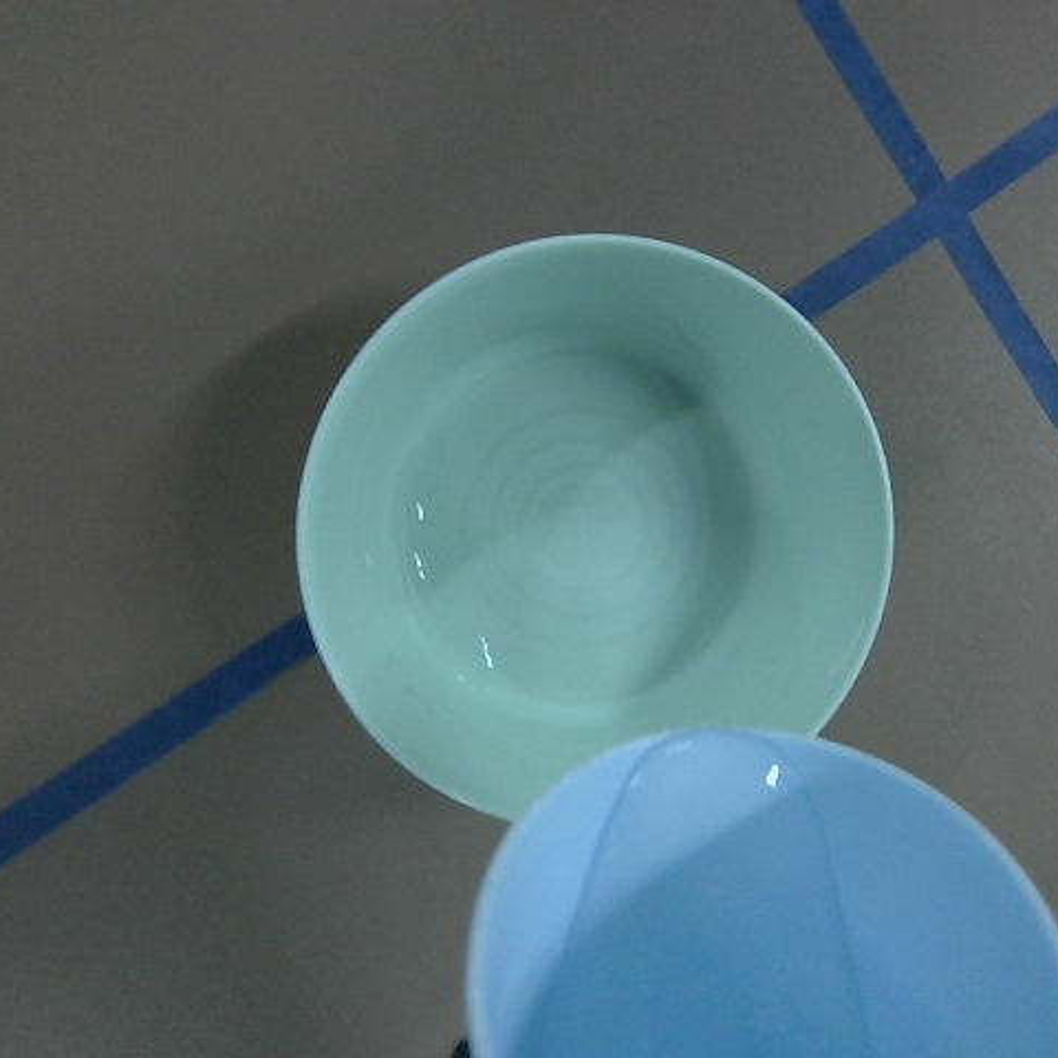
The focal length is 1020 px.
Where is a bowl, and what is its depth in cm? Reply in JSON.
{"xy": [596, 512], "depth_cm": 24.3}
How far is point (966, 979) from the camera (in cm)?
15.4
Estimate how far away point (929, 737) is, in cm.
26.4
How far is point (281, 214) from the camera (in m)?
0.230
